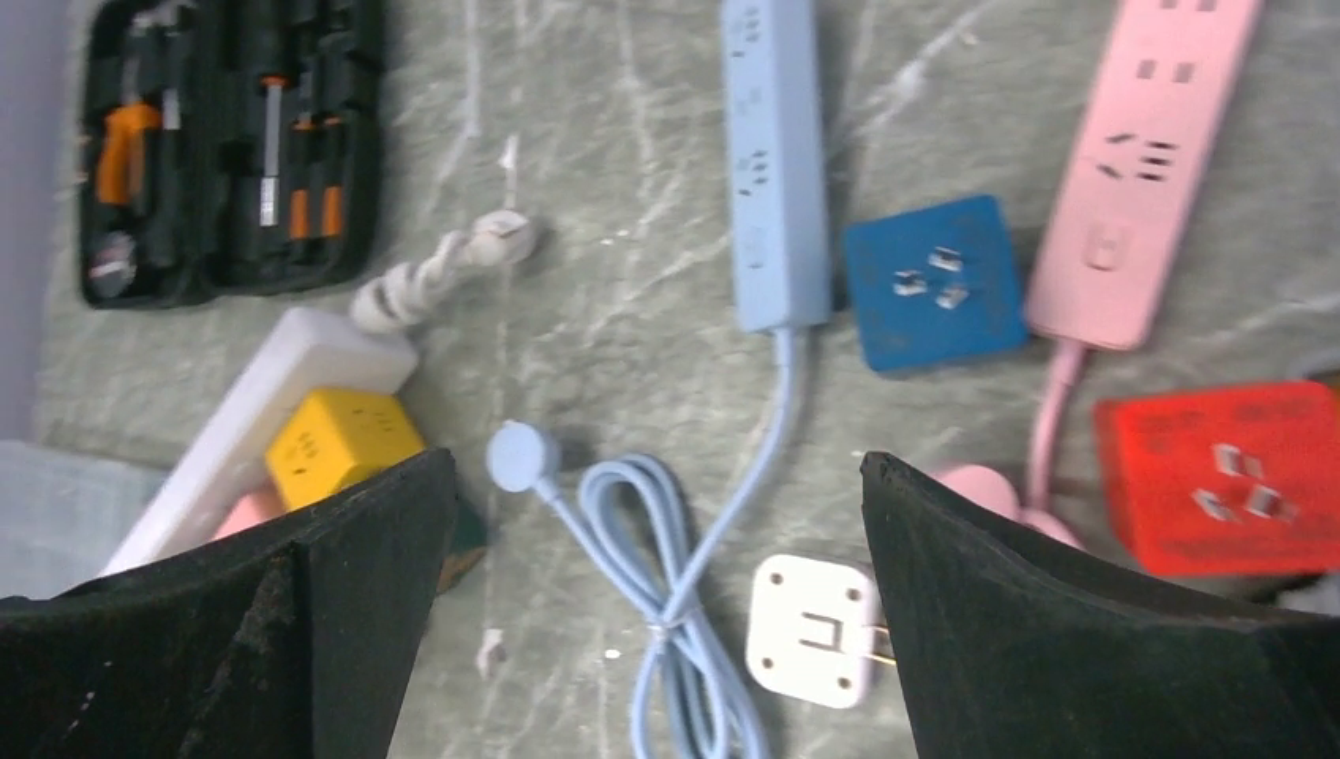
To reach the pink power strip at <1179, 38>, the white power strip at <318, 354> would have to move horizontally in the image, toward the right.
To place the yellow cube at <346, 438> at the blue plastic cube socket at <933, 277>, the robot would have to move it horizontally to the right in the image.
In this shot, the vertical image direction of the pink power strip at <1179, 38> with respect to the blue plastic cube socket is up.
Vertical direction of the yellow cube at <346, 438> from the blue plastic cube socket in the frame: down
